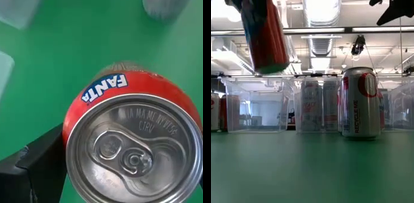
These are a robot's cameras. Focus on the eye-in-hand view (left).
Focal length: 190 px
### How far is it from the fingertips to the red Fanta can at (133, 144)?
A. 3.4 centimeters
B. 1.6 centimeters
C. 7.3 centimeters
A

